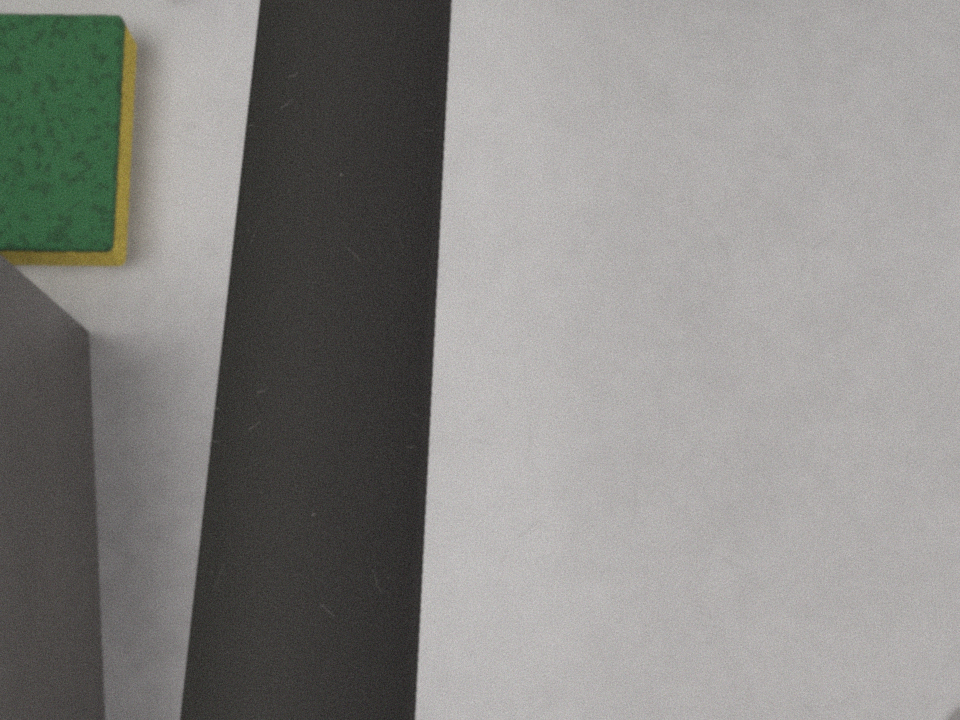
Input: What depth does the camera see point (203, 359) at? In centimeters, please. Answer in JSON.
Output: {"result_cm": 72.3}
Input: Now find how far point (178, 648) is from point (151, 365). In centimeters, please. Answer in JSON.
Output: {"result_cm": 12.5}
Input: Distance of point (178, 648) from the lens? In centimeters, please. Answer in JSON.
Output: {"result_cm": 70.0}
